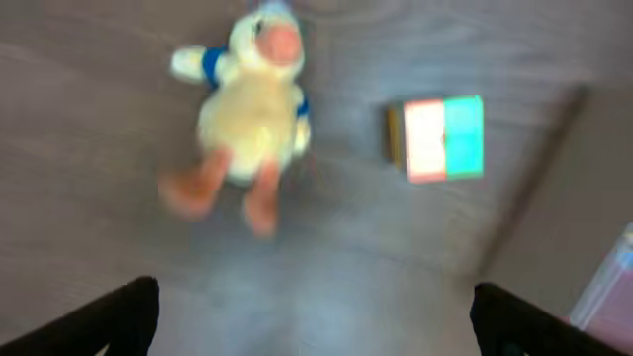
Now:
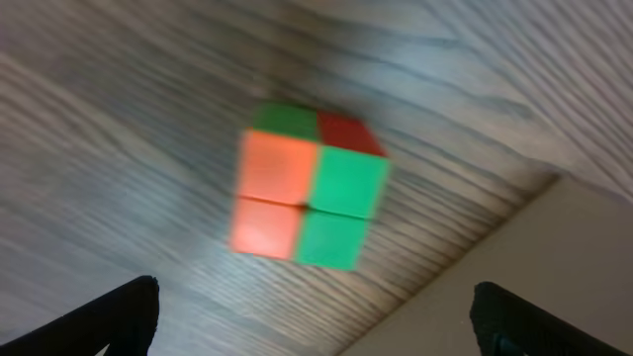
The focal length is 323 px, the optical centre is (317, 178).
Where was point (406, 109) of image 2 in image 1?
[470, 81]
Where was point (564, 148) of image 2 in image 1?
[580, 69]
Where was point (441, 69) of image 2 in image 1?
[482, 52]
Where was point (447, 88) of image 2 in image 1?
[490, 61]
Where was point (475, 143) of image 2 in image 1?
[520, 87]
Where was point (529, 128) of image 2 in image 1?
[551, 65]
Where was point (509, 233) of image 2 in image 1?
[569, 133]
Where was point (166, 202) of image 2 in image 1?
[343, 188]
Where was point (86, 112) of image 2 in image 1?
hidden
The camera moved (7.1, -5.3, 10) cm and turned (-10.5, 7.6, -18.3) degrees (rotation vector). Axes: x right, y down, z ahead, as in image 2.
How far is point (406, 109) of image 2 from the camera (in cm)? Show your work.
Match in image 1: (470, 81)
Lens distortion: small
Corrected for the turn = (470, 81) rotated by (10.5, -7.6, 18.3) degrees = (460, 69)
Parallax in x = 460 - 406 = 54 px
Pixels from centre = 460 - 317 = 143 px
Depth = (focal length * move right - pixels from centre * move ahead) / parallax = (323 * 7.1 - 143 * 10) / 54 = (2293.3 - 1430) / 54 = 863.3 / 54 = 16.0 cm
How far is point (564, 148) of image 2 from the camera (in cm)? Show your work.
Match in image 1: (580, 69)
Lens distortion: small
Corrected for the turn = (580, 69) rotated by (10.5, -7.6, 18.3) degrees = (555, 95)
Parallax in y = 95 - 148 = -53 px
Pixels from centre = 95 - 178 = -83 px
Depth = (focal length * move down - pixels from centre * move ahead) / parallax = (323 * (-5.3) - (-83) * 10) / (-53) = (-1711.9 - (-830)) / (-53) = -881.9 / (-53) = 16.6 cm
